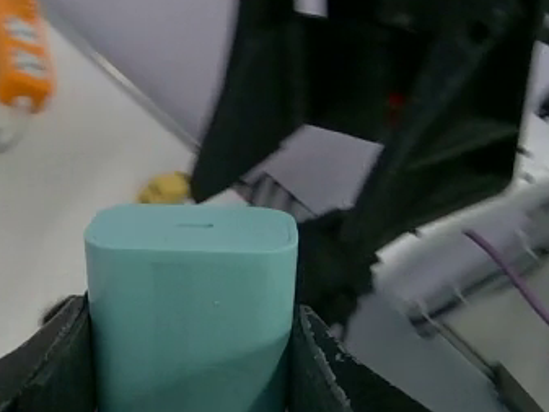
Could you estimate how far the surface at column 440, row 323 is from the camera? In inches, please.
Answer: 35.4 inches
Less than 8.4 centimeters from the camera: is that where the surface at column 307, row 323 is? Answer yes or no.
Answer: No
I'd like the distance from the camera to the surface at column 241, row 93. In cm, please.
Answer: 24.7 centimeters
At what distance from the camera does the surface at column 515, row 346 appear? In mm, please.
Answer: 1014 millimeters
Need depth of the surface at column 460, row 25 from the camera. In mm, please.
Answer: 206 millimeters
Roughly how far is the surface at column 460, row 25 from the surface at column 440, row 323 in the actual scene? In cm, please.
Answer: 74.8 centimeters
